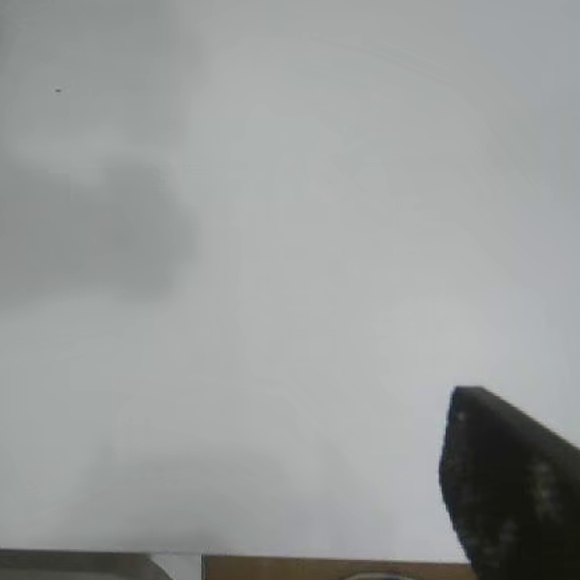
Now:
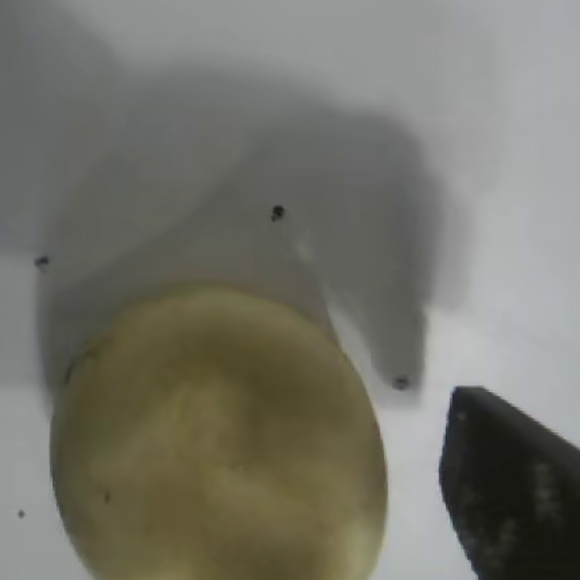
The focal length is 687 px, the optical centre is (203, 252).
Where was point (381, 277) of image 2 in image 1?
out of view
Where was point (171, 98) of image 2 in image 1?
out of view
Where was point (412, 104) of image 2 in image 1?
out of view
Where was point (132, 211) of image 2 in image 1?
out of view
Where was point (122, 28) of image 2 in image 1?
out of view
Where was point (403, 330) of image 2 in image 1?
out of view
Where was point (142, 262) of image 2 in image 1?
out of view
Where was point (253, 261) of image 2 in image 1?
out of view
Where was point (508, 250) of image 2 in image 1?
out of view
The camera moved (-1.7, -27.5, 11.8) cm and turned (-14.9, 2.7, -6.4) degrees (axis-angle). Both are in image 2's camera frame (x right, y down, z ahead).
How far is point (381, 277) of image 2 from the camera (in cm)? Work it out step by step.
In image 1: out of view, so can't triangulate
Estimated depth ≈ 12.3 cm
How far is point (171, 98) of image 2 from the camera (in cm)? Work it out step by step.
In image 1: out of view, so can't triangulate
Estimated depth ≈ 11.7 cm
